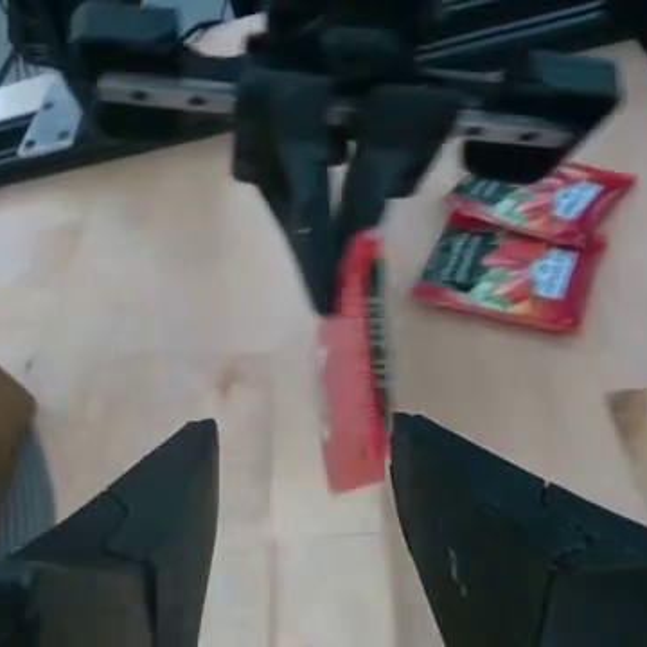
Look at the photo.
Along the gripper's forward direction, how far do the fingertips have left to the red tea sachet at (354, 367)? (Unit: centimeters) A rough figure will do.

The red tea sachet at (354, 367): 6 centimeters.

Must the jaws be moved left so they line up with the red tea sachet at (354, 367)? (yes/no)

no

